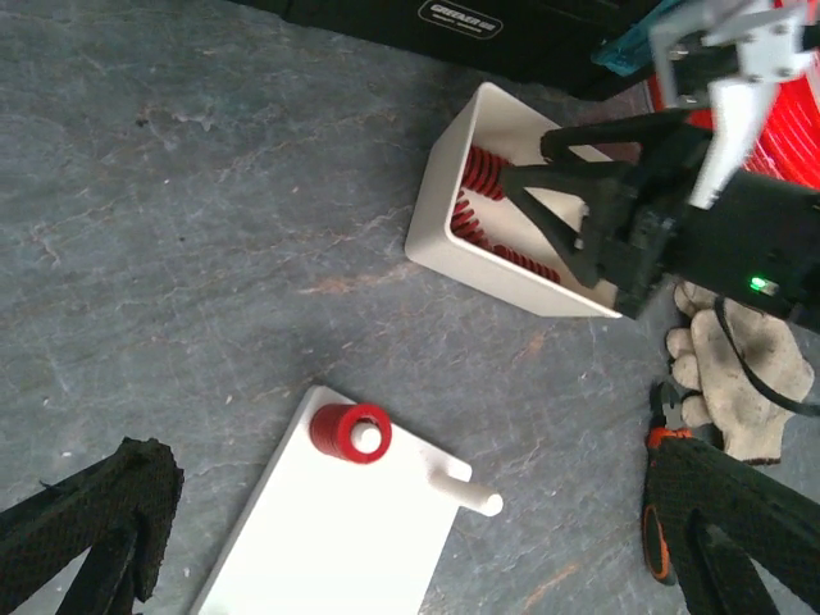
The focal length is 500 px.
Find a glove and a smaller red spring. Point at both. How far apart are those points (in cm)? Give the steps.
Glove: at (750, 422), depth ≈ 43.8 cm
Smaller red spring: at (482, 169), depth ≈ 35.5 cm
Difference in the image plane ≈ 31.8 cm
Depth difference = 43.8 - 35.5 = 8.3 cm
Straight-line distance = √(difference in the image plane² + depth difference²) = √(31.8² + 8.3²) = 32.9 cm
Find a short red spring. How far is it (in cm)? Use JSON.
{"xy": [465, 224], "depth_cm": 34.6}
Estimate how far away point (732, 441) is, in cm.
44.8
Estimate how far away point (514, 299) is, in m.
0.369
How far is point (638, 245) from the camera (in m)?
0.228
